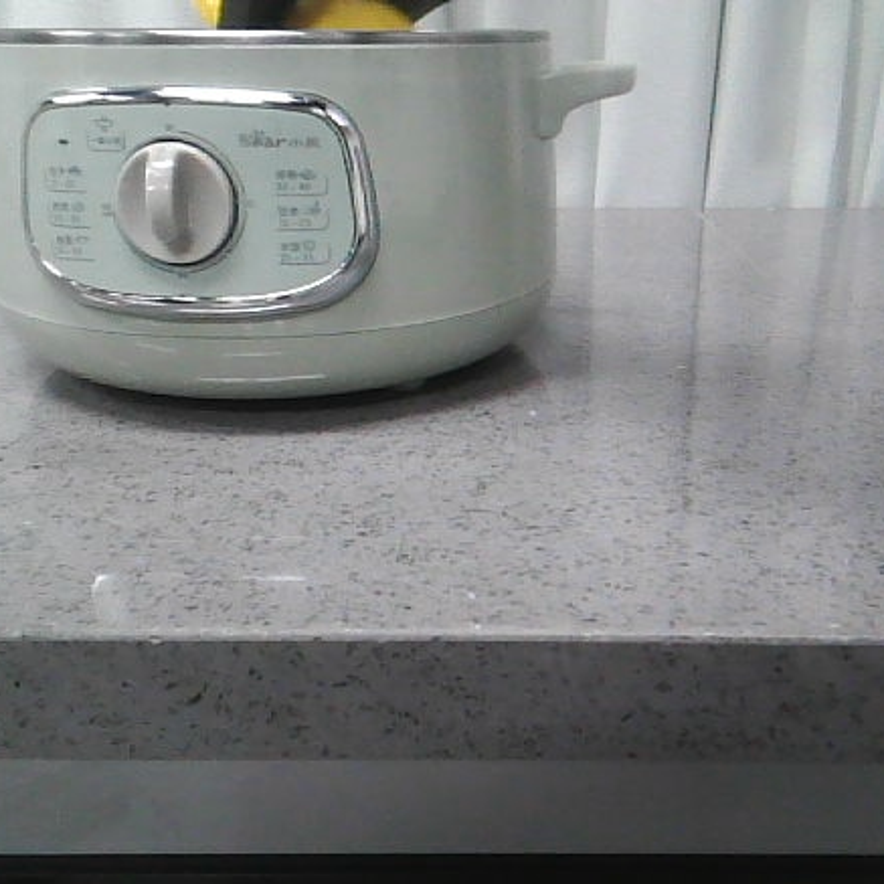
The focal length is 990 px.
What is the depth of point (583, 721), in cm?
25.9
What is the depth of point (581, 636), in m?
0.250
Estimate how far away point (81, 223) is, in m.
0.337
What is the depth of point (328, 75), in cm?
32.8
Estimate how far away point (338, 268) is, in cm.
33.7
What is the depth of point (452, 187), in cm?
36.1
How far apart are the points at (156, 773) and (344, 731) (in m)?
0.069
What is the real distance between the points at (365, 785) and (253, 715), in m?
0.050
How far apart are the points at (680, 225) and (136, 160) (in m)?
0.590
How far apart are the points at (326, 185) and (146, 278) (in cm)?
6.9
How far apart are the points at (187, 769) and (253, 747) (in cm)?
4.1
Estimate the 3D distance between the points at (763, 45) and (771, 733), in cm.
68.2
